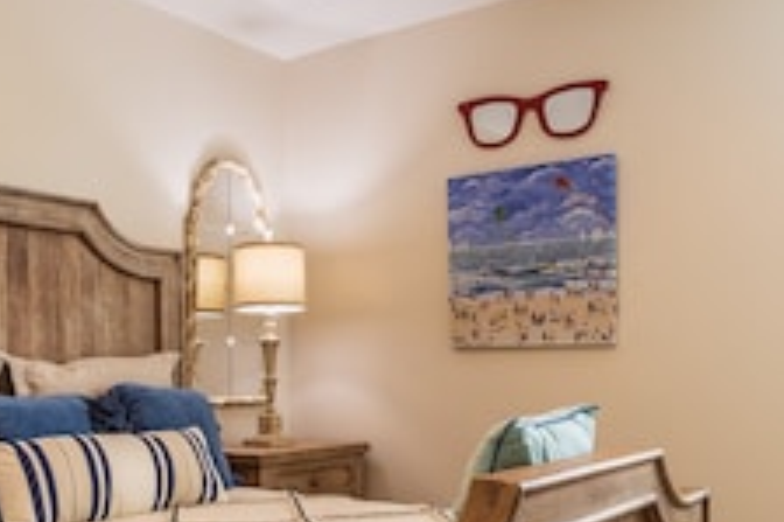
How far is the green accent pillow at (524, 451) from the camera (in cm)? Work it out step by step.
Edges: (471, 457), (598, 426)
Physical span ≈ 28.7 cm
Apparent span = √((598 − 471)² + (457 − 426)²) = 131 px
Focal length ≈ 960 px
Distance = focal length × physical span ÷ apparent span = 960 × 28.7 ÷ 131 = 210.3 cm
